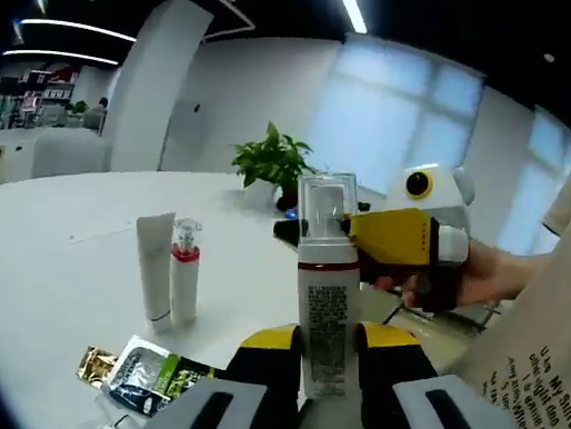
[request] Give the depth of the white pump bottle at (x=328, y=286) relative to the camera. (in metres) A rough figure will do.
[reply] ~0.09 metres.
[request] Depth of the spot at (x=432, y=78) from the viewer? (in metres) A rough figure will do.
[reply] ~1.75 metres.
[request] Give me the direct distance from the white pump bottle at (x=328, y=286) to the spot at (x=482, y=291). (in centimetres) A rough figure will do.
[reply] ~19 centimetres.
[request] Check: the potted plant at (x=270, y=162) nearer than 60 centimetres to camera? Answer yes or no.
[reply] No.
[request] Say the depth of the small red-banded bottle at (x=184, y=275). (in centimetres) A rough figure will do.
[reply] ~31 centimetres.
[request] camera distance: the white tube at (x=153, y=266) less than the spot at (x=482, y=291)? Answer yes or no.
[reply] No.
